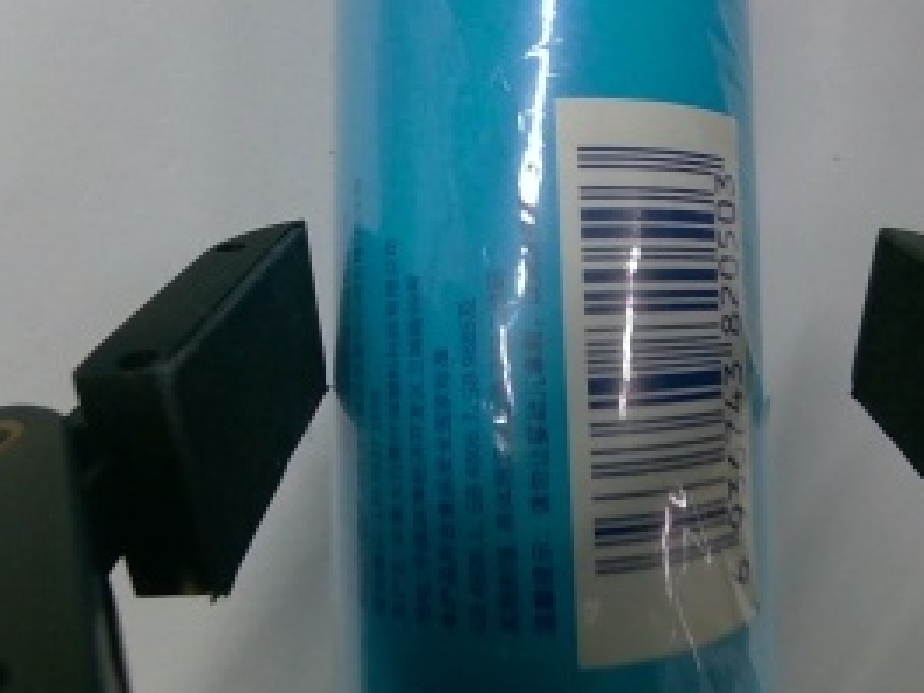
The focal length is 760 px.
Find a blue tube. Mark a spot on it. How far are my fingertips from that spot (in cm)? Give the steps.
Where the fingertips would meet: pixel (607, 304), depth ~ 11.2 cm
Blue tube: pixel (540, 222), depth ~ 8.4 cm
Ahead = object depth - fingertip depth = 8.4 - 11.2 = -2.8 cm
Right of the fingertips ~ -1.0 cm
Down from the fingertips ~ -0.9 cm
Total distance = sqrt(ahead**2 + right**2 + down**2) = sqrt((-2.8)**2 + (-1.0)**2 + (-0.9)**2) = 3.1 cm
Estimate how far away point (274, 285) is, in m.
0.088
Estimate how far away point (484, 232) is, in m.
0.084
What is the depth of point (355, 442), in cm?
8.5
